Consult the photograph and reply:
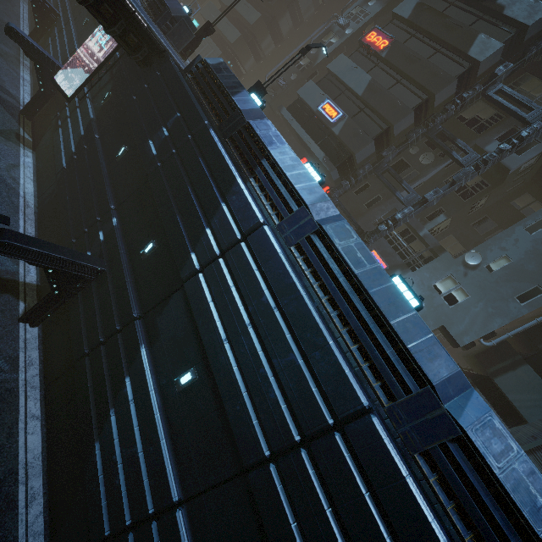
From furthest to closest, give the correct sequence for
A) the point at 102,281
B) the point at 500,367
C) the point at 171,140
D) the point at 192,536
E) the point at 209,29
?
the point at 209,29
the point at 500,367
the point at 171,140
the point at 102,281
the point at 192,536

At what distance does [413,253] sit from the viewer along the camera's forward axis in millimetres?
19328

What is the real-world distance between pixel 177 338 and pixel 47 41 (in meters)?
32.9

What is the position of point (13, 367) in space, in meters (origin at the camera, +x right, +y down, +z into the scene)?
(-10.60, 3.99, 11.14)

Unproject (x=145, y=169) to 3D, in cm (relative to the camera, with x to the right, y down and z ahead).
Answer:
(-585, -471, 1261)

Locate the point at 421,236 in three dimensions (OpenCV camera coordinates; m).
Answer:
(10.28, -2.35, 18.53)

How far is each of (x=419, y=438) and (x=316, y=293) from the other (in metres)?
4.17

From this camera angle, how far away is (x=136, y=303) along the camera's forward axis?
34.7ft

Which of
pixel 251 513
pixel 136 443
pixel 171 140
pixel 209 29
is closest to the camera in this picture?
pixel 251 513

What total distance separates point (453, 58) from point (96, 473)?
28940 mm

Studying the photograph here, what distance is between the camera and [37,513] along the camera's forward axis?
30.8ft

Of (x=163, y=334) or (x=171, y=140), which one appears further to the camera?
(x=171, y=140)

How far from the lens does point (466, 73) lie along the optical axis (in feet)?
58.3

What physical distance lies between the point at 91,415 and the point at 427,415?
1073 cm

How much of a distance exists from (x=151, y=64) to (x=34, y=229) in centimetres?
1145

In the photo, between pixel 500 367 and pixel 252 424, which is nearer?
pixel 252 424

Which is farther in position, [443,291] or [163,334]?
[443,291]

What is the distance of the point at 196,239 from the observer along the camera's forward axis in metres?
9.88

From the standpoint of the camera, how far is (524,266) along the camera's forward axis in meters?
15.7

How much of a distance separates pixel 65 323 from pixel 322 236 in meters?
12.0

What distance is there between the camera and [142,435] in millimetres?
8531

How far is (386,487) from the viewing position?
5598mm

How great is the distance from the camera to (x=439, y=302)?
17.0 m
